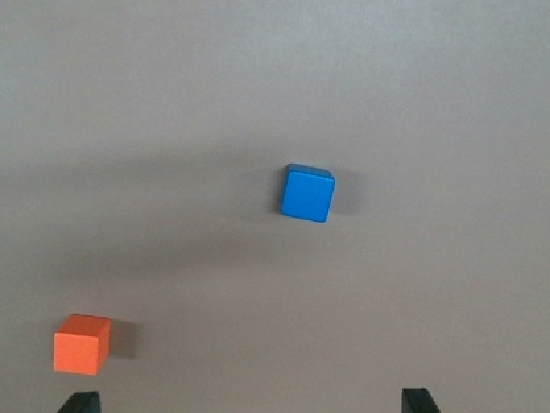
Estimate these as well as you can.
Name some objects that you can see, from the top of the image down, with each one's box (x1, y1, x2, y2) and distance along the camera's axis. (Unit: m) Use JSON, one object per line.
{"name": "blue cube", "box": [281, 164, 335, 223], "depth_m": 0.539}
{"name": "orange cube", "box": [54, 314, 111, 376], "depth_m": 0.579}

